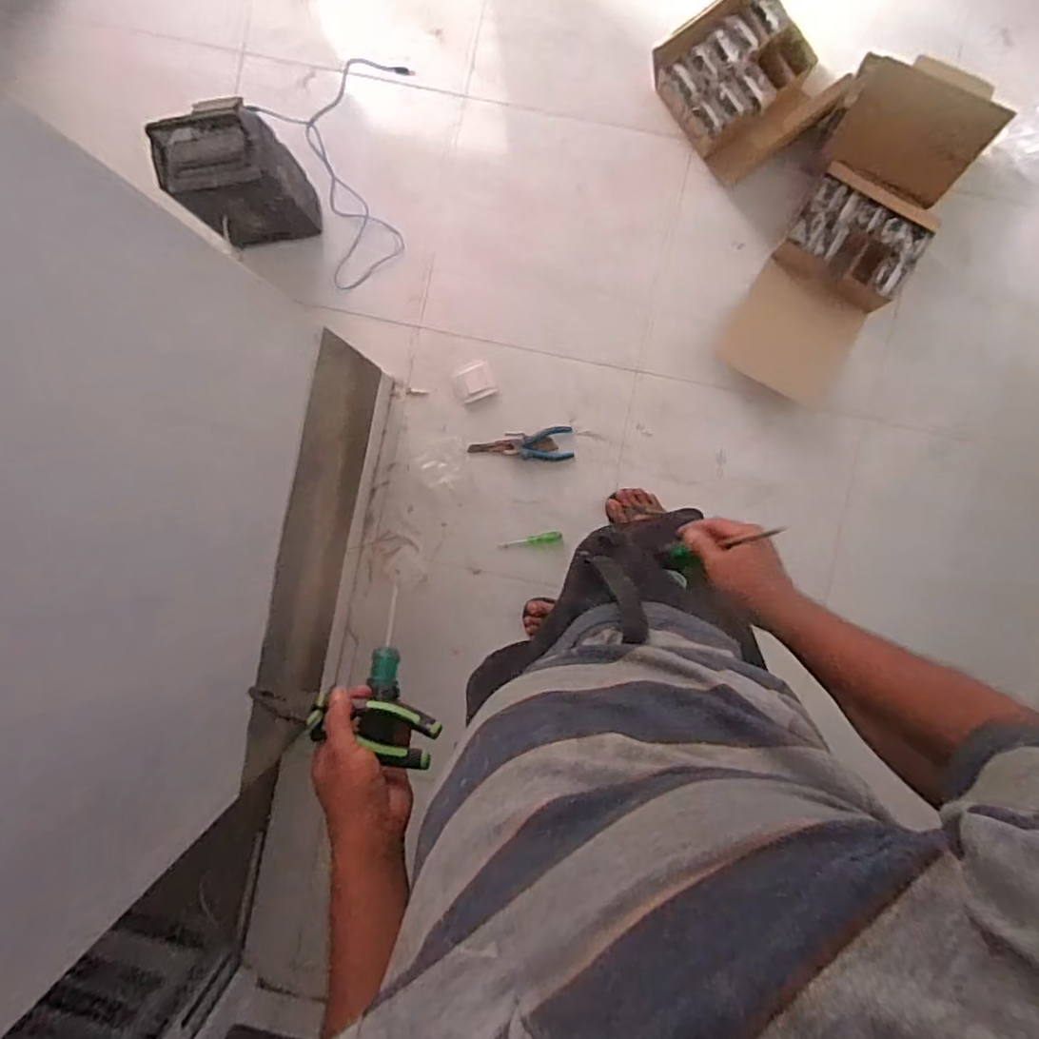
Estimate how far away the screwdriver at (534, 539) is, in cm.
134.0
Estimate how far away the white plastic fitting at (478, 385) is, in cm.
134.4
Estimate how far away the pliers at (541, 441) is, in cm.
132.0
